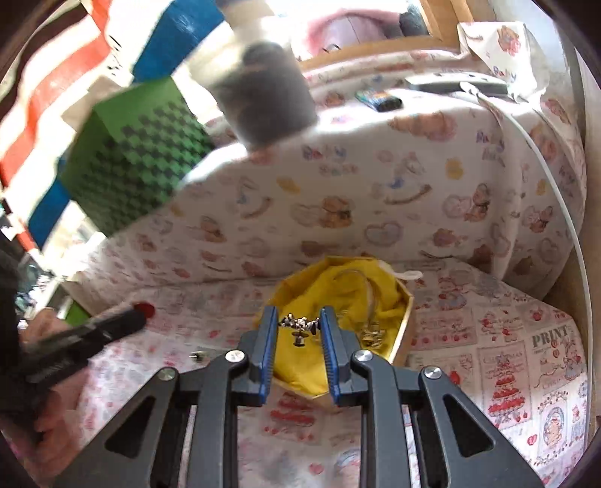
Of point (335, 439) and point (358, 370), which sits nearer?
point (358, 370)

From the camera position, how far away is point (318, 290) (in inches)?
8.00

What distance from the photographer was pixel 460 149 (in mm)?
123

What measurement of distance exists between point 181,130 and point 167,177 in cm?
7.0

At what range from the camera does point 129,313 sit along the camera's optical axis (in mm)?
137

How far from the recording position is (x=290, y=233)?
0.221 metres

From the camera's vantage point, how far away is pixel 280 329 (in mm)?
183

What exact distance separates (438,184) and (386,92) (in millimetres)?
93

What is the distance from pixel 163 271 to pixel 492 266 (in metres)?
0.438

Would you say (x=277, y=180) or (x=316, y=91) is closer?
(x=277, y=180)

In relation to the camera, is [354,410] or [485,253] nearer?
[354,410]

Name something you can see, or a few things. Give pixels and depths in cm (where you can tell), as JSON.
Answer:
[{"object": "small silver ornament", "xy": [301, 326], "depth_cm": 12.3}, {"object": "box", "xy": [408, 312], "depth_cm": 13.1}, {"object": "white cable", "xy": [556, 195]}]

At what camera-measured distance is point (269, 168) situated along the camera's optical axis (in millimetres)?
170

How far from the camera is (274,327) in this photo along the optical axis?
0.328ft

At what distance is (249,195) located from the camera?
7.73 inches

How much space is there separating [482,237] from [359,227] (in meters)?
0.128

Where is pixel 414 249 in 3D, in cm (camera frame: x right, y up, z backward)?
(11.3, 0.4, -20.5)

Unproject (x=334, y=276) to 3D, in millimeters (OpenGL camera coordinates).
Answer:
(31, -20, -199)
